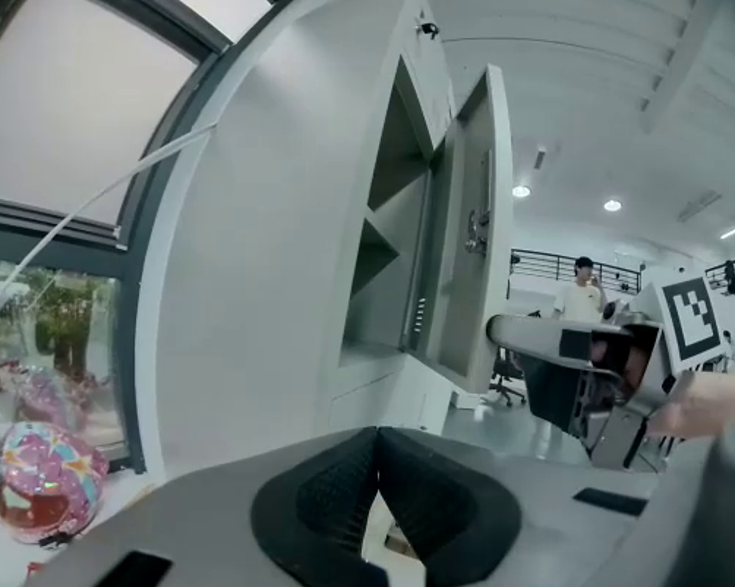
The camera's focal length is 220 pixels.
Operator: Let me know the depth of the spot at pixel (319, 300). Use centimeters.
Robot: 17.2 centimeters
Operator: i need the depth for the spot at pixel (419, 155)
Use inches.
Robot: 18.4 inches
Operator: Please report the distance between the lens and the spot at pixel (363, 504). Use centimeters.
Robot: 7.6 centimeters
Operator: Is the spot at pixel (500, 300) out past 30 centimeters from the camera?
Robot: no
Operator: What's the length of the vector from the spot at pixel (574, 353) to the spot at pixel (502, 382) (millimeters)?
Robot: 3546 millimeters
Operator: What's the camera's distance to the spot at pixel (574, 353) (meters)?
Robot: 0.115 meters
